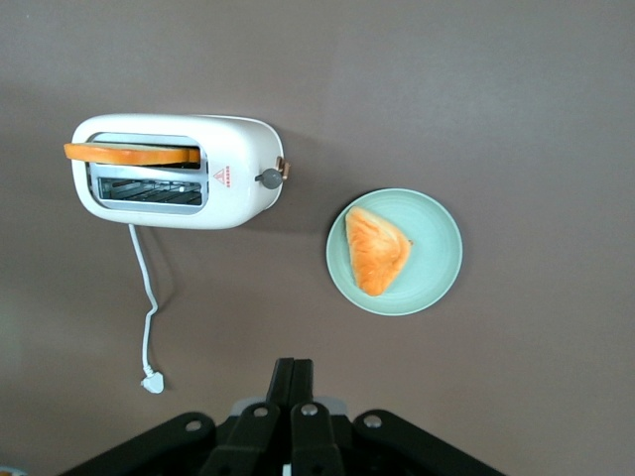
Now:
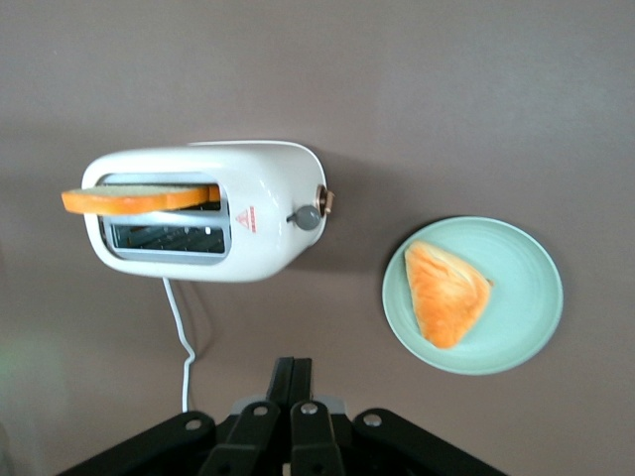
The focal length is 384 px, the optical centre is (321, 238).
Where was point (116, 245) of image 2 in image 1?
[101, 196]
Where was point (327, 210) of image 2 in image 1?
[284, 178]
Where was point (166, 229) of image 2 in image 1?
[148, 184]
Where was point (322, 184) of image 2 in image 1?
[281, 156]
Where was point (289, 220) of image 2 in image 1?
[256, 179]
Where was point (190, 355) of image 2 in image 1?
[153, 307]
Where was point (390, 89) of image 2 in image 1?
[339, 82]
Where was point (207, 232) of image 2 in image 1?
[182, 190]
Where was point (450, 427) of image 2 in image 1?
[377, 362]
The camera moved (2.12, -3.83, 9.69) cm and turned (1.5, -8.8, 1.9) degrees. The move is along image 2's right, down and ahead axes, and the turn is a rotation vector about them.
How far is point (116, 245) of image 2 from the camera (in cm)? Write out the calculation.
Same point in image 1: (101, 196)
Lens distortion: small
With the camera's turn undone = (101, 196) rotated by (-1.5, 8.8, -1.9) degrees = (173, 215)
Disparity in x = 173 - 116 = 57 px
Pixels from centre = 173 - 321 = -148 px
Depth = (focal length * move right - pixels from centre * move ahead) / disparity = (384 * 2.12 - (-148) * 9.69) / 57 = (814.08 - (-1434.12)) / 57 = 2248.2 / 57 = 39.4 cm
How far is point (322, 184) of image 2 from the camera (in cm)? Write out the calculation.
Same point in image 1: (281, 156)
Lens distortion: small
With the camera's turn undone = (281, 156) rotated by (-1.5, 8.8, -1.9) degrees = (338, 167)
Disparity in y = 167 - 184 = -17 px
Pixels from centre = 167 - 238 = -71 px
Depth = (focal length * move down - pixels from centre * move ahead) / disparity = (384 * (-3.83) - (-71) * 9.69) / (-17) = (-1470.72 - (-687.99)) / (-17) = -782.73 / (-17) = 46.0 cm
